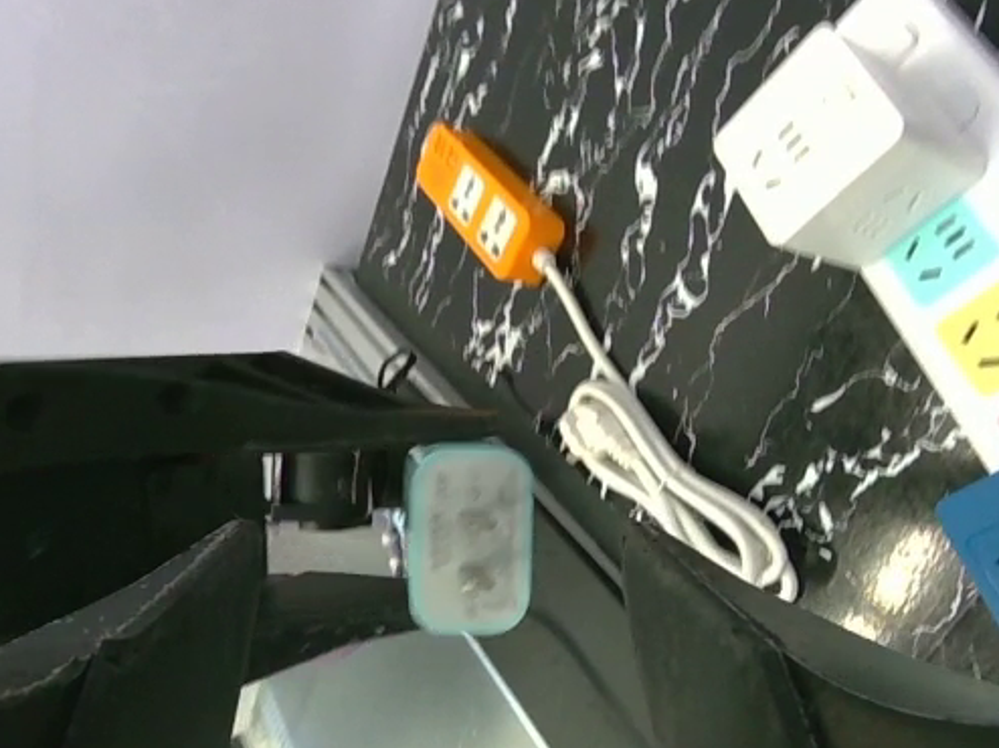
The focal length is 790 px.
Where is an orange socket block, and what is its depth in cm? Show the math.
Position in the image: (488, 203)
Edges: (458, 230), (515, 176)
Size in the image = √((515 − 458)² + (230 − 176)²) = 79 px
Physical size ≈ 5.6 cm
Depth = focal length × physical size ÷ size in the image = 790 × 5.6 ÷ 79 = 56.0 cm
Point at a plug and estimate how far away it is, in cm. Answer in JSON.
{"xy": [838, 158], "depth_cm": 27.7}
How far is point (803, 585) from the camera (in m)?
0.38
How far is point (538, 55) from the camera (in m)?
0.56
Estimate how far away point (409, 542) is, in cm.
17.9
